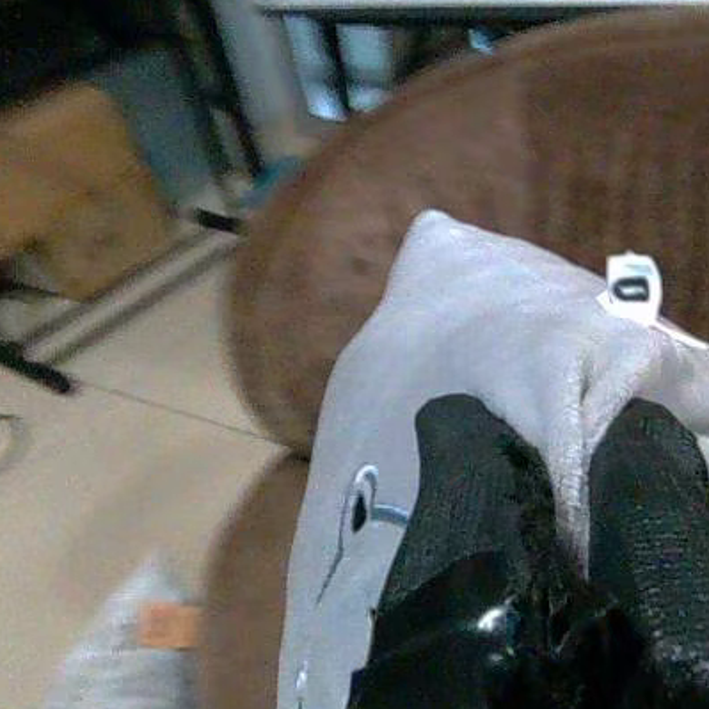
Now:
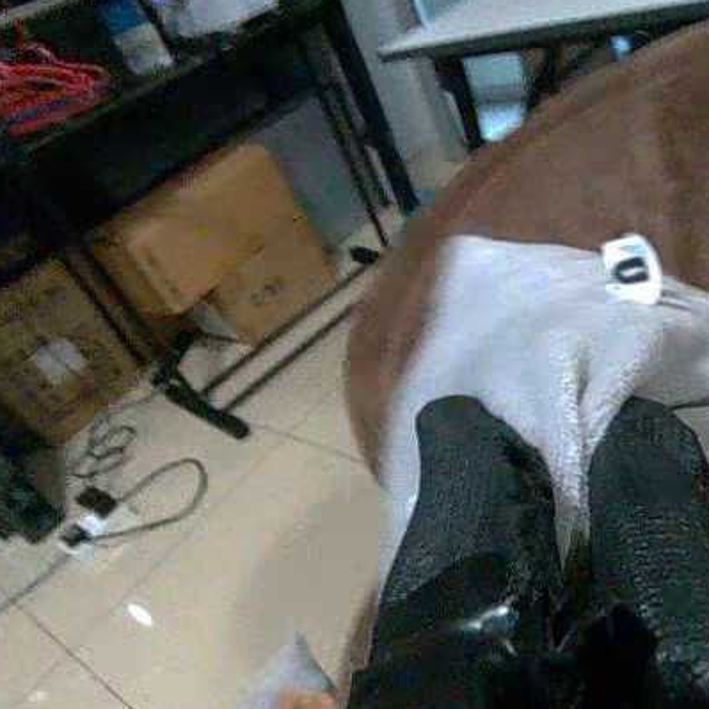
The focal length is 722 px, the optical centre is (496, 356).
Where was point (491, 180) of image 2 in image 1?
[366, 139]
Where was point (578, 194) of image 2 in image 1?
[450, 155]
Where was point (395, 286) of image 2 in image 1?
[277, 222]
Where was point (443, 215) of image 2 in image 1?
[326, 162]
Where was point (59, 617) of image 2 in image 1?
out of view
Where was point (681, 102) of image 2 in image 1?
[542, 86]
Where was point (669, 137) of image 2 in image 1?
[530, 115]
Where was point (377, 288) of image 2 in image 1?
[259, 223]
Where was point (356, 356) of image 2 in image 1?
[235, 285]
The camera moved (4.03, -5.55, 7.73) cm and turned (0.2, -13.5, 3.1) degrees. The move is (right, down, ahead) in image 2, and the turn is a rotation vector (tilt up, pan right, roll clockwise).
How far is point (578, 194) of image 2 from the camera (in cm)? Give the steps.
Match in image 1: (450, 155)
Lens distortion: small
With the camera's turn undone = (450, 155) rotated by (-0.2, 13.5, -3.1) degrees = (610, 154)
Parallax in y = 154 - 194 = -40 px
Pixels from centre = 154 - 356 = -202 px
Depth = (focal length * move down - pixels from centre * move ahead) / parallax = (722 * (-5.55) - (-202) * 7.73) / (-40) = (-4007.1 - (-1561.46)) / (-40) = -2445.64 / (-40) = 61.1 cm
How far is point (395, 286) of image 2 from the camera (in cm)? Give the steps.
Match in image 1: (277, 222)
Lens distortion: small
With the camera's turn undone = (277, 222) rotated by (-0.2, 13.5, -3.1) degrees = (447, 237)
Parallax in x = 447 - 395 = 52 px
Pixels from centre = 447 - 496 = -49 px
Depth = (focal length * move right - pixels from centre * move ahead) / parallax = (722 * 4.03 - (-49) * 7.73) / 52 = (2909.66 - (-378.77)) / 52 = 3288.43 / 52 = 63.2 cm
